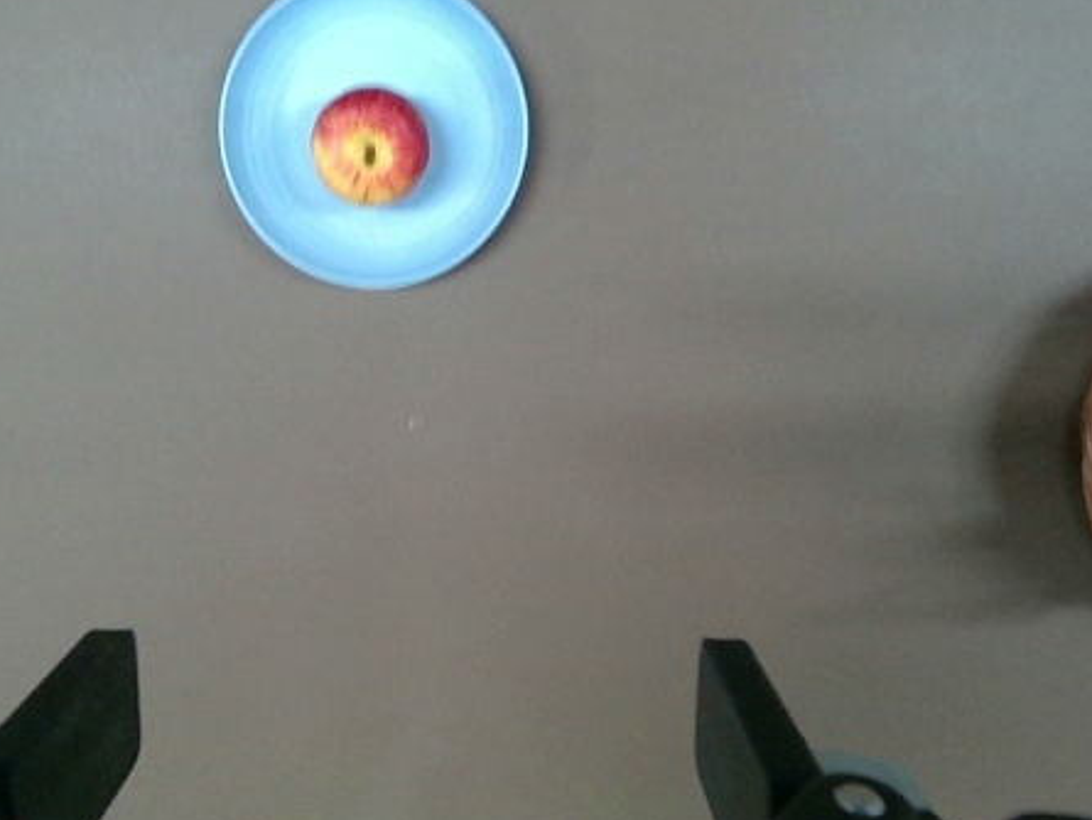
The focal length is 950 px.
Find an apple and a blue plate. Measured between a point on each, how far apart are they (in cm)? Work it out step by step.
Apple: at (369, 133), depth ≈ 56.4 cm
Blue plate: at (359, 28), depth ≈ 60.7 cm
Gap in the image plane ≈ 7.8 cm
Depth gap = 60.7 - 56.4 = 4.3 cm
Straight-line distance = sqrt(gap in the image plane^2 + depth gap^2) = sqrt(7.8^2 + 4.3^2) = 8.9 cm
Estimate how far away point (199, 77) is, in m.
0.628
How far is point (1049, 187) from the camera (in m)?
0.607
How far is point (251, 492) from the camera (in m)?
0.672
